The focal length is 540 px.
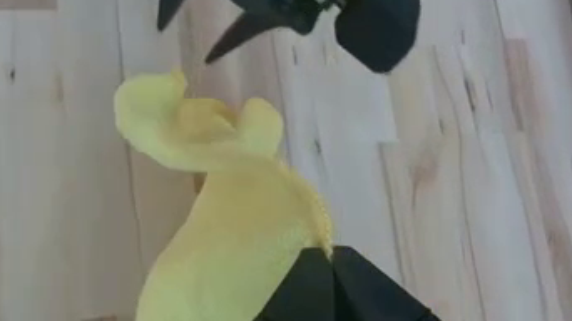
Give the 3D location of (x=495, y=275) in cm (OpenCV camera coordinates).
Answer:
(17.7, 9.7, 46.2)

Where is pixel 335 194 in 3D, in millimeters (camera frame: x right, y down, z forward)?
(39, 28, 434)

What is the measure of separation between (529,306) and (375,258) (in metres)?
0.148

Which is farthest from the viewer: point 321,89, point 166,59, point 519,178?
point 519,178

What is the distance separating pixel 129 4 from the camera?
41.6cm

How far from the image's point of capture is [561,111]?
1.712 ft

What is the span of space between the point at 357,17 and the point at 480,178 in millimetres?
263

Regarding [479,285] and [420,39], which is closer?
[479,285]

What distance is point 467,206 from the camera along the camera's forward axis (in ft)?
1.536

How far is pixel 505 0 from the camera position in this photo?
53.2 cm

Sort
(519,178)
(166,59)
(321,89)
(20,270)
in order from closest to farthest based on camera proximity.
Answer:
(20,270) → (166,59) → (321,89) → (519,178)

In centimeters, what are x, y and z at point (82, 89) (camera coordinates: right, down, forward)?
(-14.8, -5.2, 39.2)

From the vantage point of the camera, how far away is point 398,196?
1.479ft

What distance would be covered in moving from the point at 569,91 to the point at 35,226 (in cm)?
48.6

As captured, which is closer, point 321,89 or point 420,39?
point 321,89

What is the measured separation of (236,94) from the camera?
1.400ft

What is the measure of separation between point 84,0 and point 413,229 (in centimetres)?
31.5

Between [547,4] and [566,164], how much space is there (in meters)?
0.162

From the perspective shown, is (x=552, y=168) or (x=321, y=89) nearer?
(x=321, y=89)

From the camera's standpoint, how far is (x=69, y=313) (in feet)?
1.168

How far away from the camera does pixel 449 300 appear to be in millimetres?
444

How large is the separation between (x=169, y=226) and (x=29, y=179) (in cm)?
10.1

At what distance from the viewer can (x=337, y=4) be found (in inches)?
10.57
